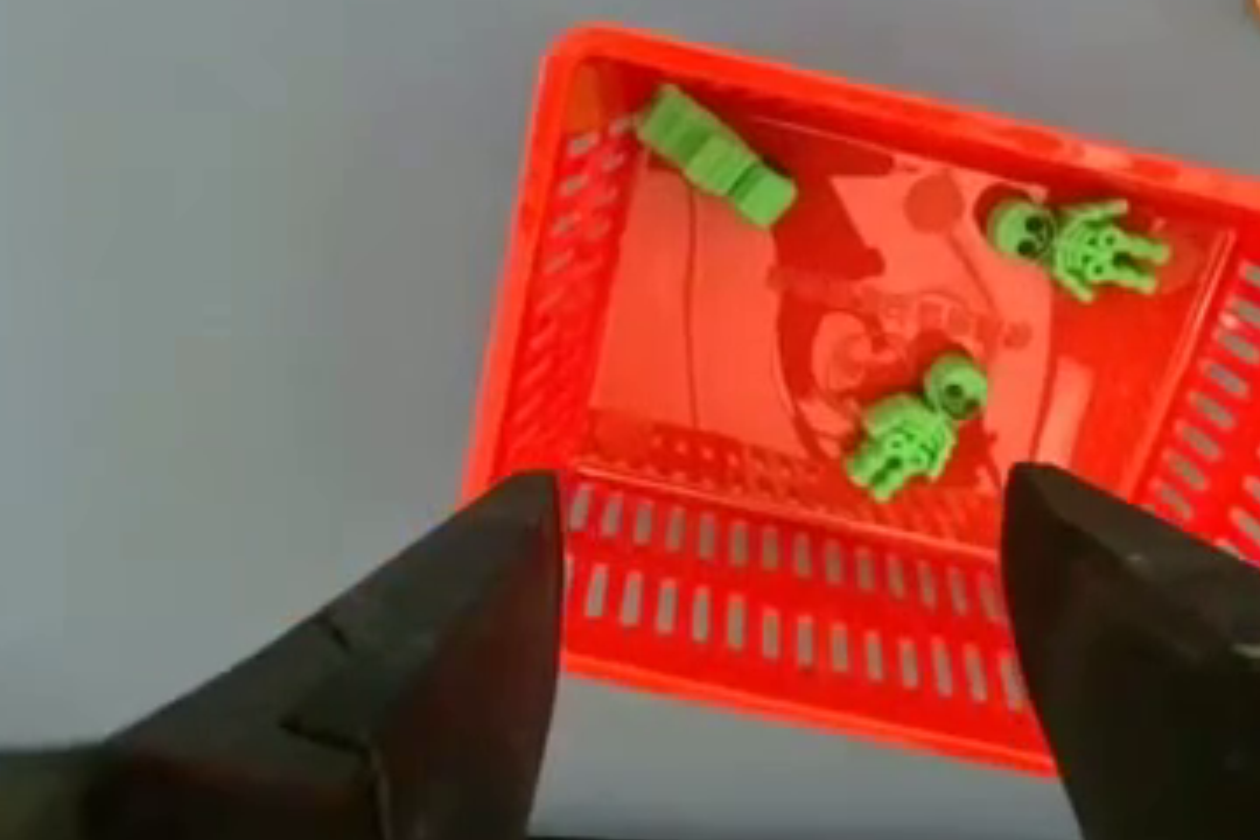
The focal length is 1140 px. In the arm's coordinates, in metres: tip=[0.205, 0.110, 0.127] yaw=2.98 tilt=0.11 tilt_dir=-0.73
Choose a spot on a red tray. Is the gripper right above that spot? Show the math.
Red tray: pixel (964, 435)
Where the gripper would land: (785, 254)
Offset right in the image ≈ 0.040 m
Offset up in the image ≈ -0.038 m
Image right, in the arm's axes = (cos(yaw), sin(yaw)) = (cos(2.98), sin(2.98)) = (-0.987, 0.161)
Image up, in the arm's axes = (-sin(yaw), cos(yaw)) = (-0.161, -0.987)
Move = offset right · image right + offset up · image up = 0.040 · (-0.987, 0.161) + (-0.038) · (-0.161, -0.987) = (-0.033, 0.044) m
Target = tip + move = (0.205, 0.110) + (-0.033, 0.044) = (0.172, 0.154) m
Distance to move = √((-0.033)² + 0.044²) = 0.055 m
Lined up (within 0.02 m)? 0.055 ≥ 0.02, so no
